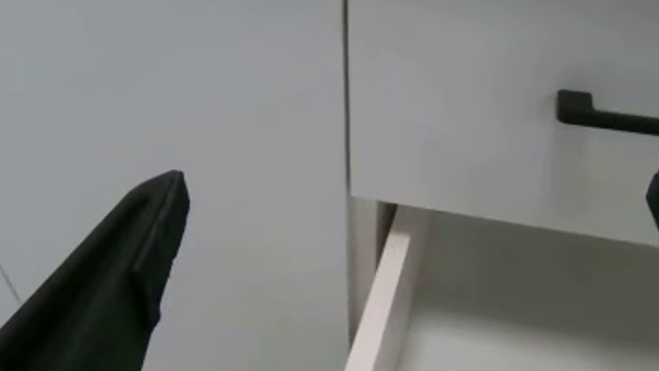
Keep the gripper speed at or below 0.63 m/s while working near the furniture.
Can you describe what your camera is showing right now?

I see pale cabinet furniture up close, with a plain panel on the left and a front with a black handle at the upper right. Below that front, a drawer is pulled open and its visible interior looks empty. Dark gripper parts show at the left and right edges of the view.

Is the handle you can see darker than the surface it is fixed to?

Yes, the handle is black and the surface behind it is pale.

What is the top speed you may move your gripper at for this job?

My gripper may move at no more than 0.63 m/s.

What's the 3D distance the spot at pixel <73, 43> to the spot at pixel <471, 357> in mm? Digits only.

412

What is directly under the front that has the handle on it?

An open drawer

